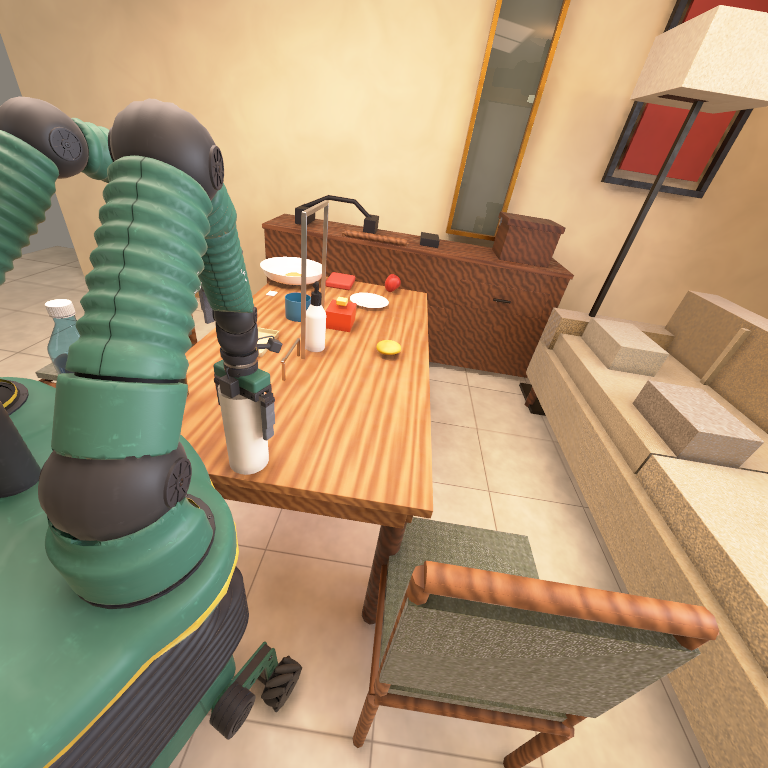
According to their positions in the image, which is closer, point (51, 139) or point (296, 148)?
point (51, 139)

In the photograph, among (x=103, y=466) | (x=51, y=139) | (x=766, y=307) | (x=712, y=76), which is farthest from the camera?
(x=766, y=307)

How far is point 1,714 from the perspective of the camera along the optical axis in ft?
0.87

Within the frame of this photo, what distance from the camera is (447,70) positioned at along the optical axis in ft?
7.47

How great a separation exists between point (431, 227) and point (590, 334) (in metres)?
1.47

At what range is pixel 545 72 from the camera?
2.17m

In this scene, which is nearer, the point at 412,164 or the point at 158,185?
the point at 158,185

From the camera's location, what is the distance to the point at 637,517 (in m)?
1.27

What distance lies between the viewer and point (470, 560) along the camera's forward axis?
102.9 centimetres

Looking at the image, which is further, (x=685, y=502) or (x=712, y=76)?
(x=712, y=76)

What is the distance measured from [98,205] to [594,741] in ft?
14.49

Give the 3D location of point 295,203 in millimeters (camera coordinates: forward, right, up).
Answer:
(2797, -706, 1440)

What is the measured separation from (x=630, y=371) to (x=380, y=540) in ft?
5.43

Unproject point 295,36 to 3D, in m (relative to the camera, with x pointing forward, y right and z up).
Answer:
(2.255, -0.569, 2.236)

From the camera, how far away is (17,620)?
31.3 cm

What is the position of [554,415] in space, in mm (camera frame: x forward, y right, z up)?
(1994, 970, -179)

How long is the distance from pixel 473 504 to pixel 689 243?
106.65 inches

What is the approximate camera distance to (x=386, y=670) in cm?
67.9

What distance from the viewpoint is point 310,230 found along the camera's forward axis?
235.1 centimetres

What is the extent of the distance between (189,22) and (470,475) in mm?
3340

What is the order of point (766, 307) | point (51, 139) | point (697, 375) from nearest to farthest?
point (51, 139) → point (697, 375) → point (766, 307)

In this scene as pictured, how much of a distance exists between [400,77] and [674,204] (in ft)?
7.07

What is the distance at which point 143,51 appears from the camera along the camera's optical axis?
2.37 m
